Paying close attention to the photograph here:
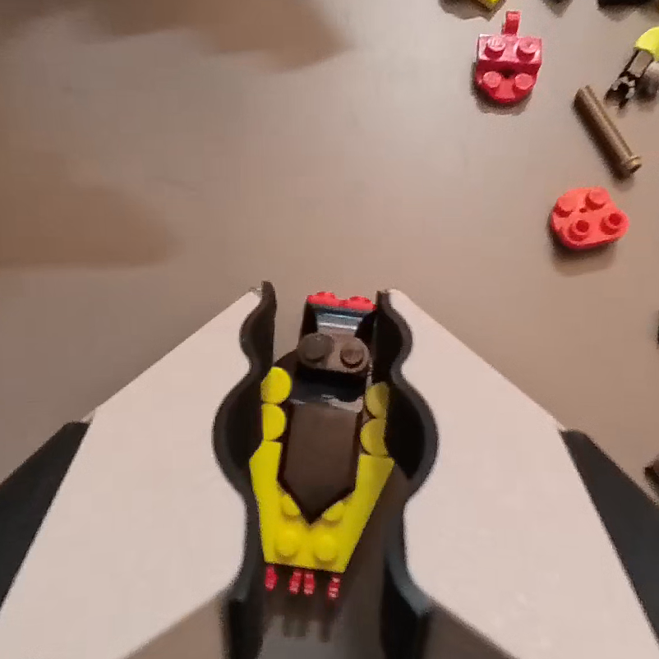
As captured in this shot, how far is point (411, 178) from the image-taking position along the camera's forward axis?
0.558 feet

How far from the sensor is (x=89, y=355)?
158mm

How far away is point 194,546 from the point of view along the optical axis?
7.5cm

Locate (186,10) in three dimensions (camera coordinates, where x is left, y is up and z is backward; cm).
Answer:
(3.9, 8.7, -18.4)

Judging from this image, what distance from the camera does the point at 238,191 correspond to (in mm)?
170

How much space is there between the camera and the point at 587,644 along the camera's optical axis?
0.07 m

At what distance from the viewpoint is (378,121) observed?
175 mm

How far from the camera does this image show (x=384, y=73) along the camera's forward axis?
17.9 centimetres

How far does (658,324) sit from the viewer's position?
0.16m

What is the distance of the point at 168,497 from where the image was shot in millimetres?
81
